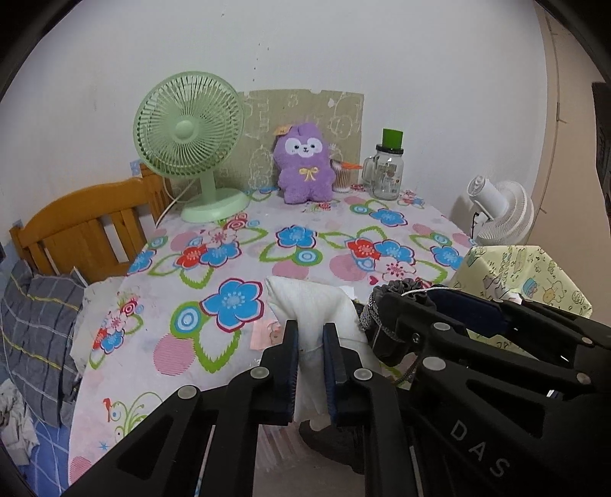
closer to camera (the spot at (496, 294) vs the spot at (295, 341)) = the spot at (295, 341)
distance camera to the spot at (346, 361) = 9 centimeters
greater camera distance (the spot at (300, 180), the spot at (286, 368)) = the spot at (300, 180)
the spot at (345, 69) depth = 46 centimeters
